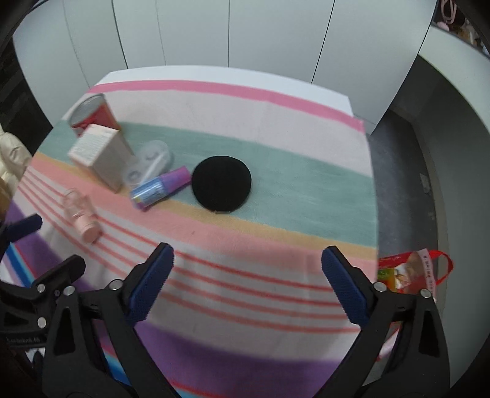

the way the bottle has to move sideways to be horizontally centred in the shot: right.
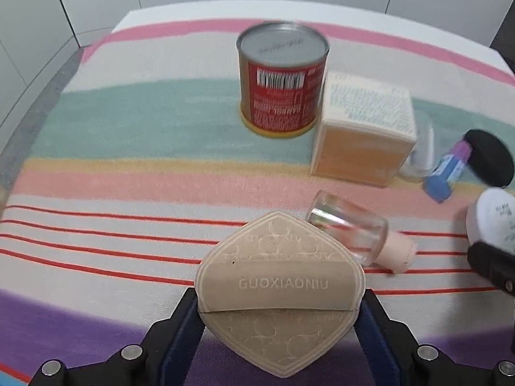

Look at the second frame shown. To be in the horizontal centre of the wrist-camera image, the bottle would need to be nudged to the left.
